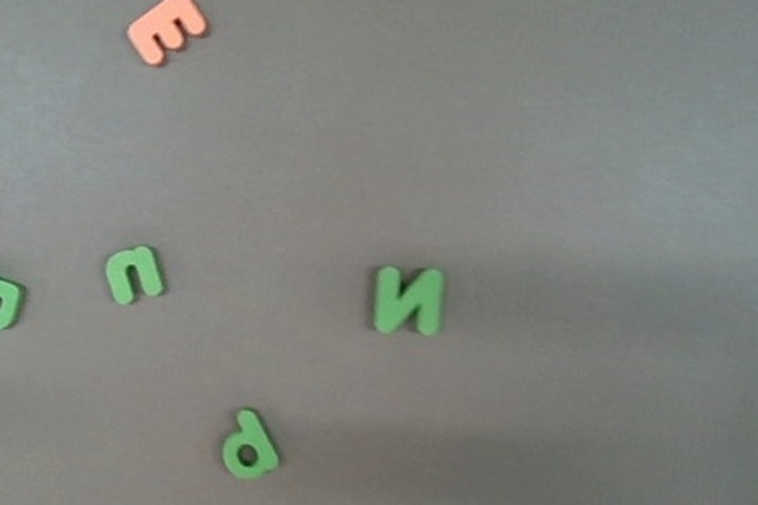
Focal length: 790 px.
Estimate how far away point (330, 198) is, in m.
0.37
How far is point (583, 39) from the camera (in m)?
0.36
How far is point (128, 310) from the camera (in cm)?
38.2
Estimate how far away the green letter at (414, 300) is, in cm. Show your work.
Physical span: about 3.1 cm
Edge pixels: (376, 299), (441, 302)
Span in pixels = sqrt((441 - 376)^2 + (302 - 299)^2) = 65 px
Distance = focal length * physical span / span in pixels = 790 * 3.1 / 65 = 37.7 cm
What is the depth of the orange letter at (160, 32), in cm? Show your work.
Physical span: about 3.4 cm
Edge pixels: (136, 50), (197, 7)
Span in pixels = sqrt((197 - 136)^2 + (50 - 7)^2) = 75 px
Distance = focal length * physical span / span in pixels = 790 * 3.4 / 75 = 35.8 cm
